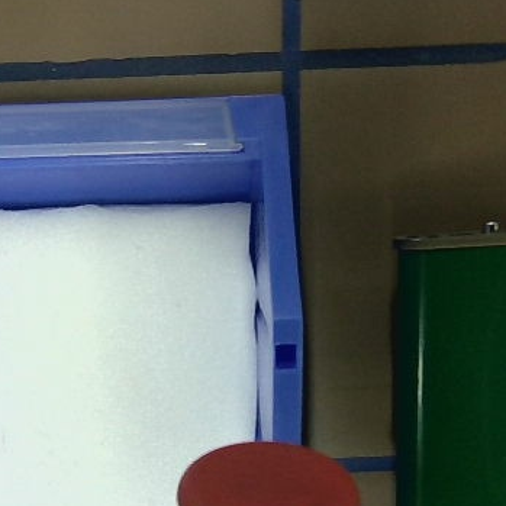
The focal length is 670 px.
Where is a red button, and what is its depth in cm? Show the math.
Position in the image: (274, 502)
Opposite edges: (179, 501), (358, 501)
Apparent size = 358 - 179 = 179 px
Actual size ≈ 3.7 cm
Distance from the camera = focal length * actual size / apparent size = 670 * 3.7 / 179 = 13.8 cm
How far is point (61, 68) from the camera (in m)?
0.37
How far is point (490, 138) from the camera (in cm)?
38.1
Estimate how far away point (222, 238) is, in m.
0.36
